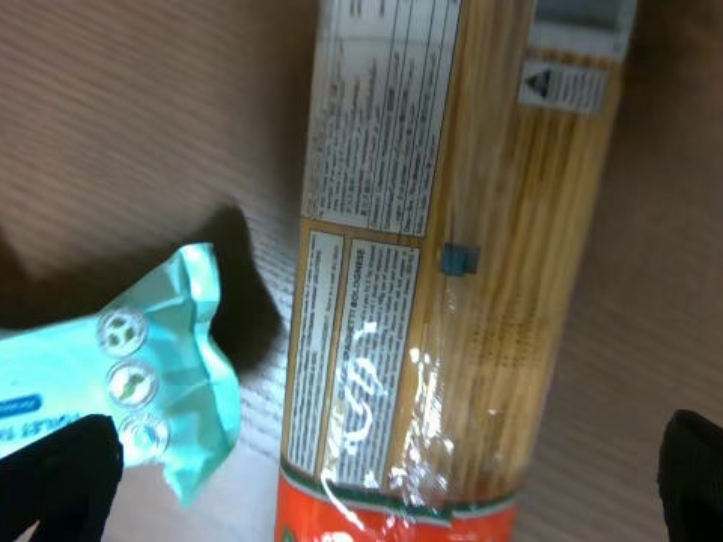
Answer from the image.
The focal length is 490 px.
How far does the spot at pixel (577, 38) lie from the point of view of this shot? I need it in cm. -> 12.5 centimetres
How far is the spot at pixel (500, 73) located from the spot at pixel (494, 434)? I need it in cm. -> 10.2 centimetres
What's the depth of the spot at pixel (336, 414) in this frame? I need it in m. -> 0.145 metres
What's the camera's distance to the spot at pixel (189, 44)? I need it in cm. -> 15.9 centimetres
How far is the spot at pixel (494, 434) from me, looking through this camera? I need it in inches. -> 5.8 inches
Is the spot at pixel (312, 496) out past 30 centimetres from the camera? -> no
